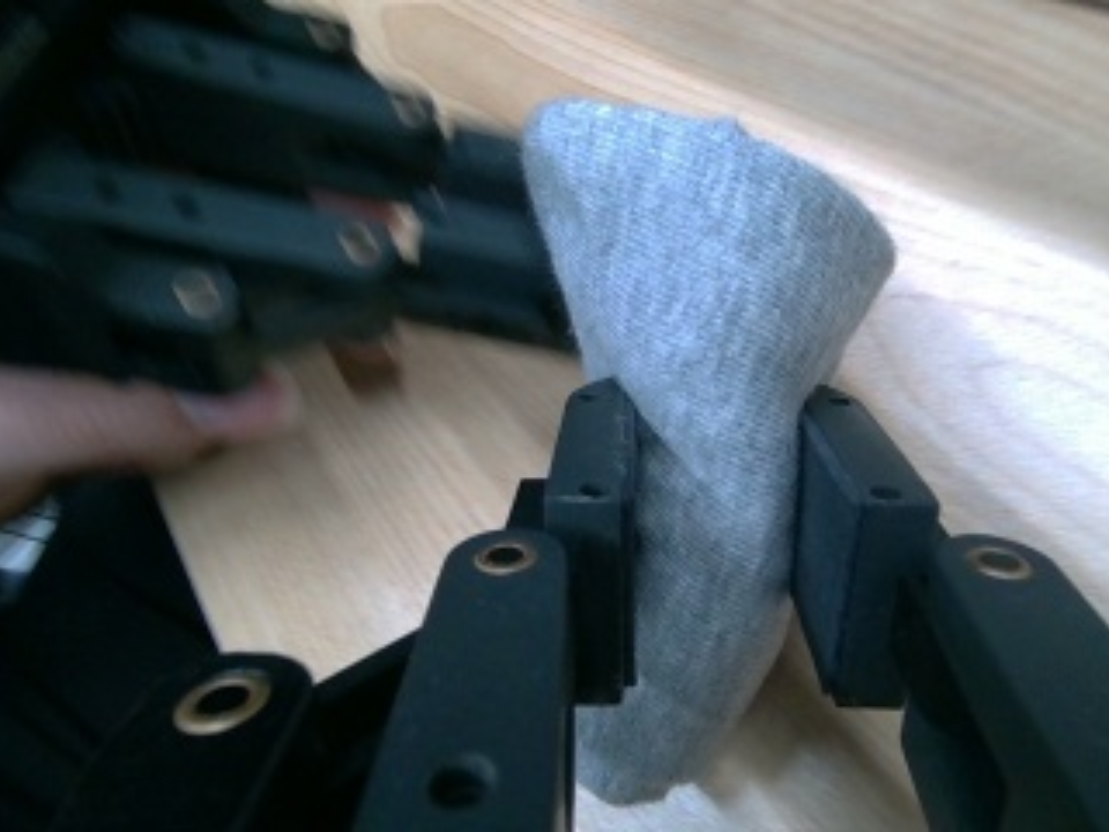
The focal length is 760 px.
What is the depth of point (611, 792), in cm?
9.1
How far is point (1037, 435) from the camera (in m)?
0.113
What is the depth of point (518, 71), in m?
0.203
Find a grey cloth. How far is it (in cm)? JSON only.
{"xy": [712, 348], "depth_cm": 8.4}
